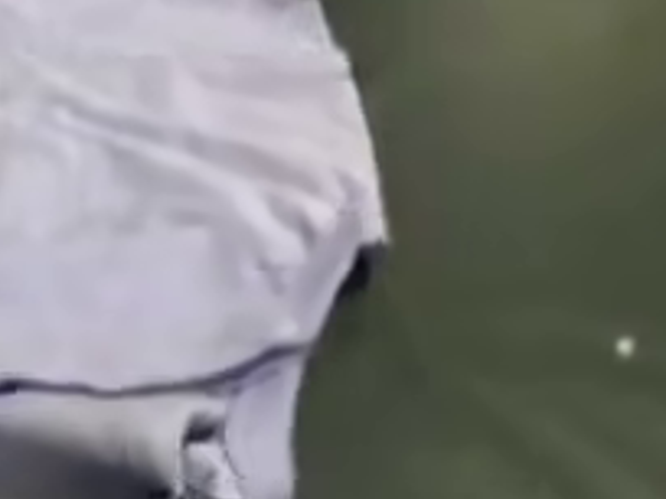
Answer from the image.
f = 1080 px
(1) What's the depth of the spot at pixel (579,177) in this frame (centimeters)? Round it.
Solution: approximately 42 cm
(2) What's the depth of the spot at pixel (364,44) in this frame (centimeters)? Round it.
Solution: approximately 47 cm
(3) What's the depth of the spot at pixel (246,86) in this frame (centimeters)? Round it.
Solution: approximately 40 cm
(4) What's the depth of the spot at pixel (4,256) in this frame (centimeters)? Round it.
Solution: approximately 33 cm
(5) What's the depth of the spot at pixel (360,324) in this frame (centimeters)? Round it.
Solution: approximately 35 cm
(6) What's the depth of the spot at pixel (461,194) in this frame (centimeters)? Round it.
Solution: approximately 41 cm
